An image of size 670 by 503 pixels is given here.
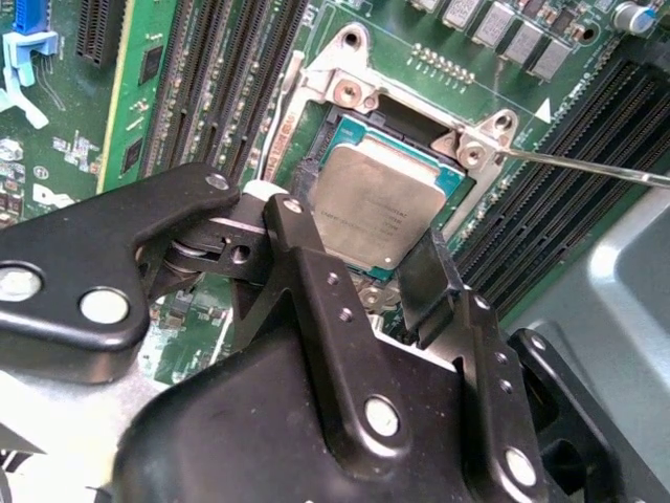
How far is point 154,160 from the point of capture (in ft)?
0.462

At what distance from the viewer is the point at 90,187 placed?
0.152 metres

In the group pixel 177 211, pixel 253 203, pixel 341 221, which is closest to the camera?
pixel 177 211

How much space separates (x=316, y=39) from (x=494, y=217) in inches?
3.48

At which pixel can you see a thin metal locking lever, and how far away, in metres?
[586,169], 0.101 metres

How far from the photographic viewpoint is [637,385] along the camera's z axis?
130 mm

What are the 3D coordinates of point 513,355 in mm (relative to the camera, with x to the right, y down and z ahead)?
(44, 26, 100)

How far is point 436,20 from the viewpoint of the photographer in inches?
4.67

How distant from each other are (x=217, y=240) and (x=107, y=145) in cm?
4.0

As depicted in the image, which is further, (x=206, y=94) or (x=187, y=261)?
(x=206, y=94)

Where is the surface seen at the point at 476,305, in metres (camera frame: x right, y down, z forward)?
(0.039, 0.016, 0.114)

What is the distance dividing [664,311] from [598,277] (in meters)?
0.027

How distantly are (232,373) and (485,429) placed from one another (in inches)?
1.79

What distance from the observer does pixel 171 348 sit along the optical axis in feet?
0.665

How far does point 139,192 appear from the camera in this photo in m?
0.086

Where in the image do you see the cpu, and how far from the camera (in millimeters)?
(377, 200), 143 millimeters

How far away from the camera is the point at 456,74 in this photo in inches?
5.00

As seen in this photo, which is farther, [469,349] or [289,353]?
[469,349]

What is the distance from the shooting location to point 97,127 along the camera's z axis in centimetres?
13.9
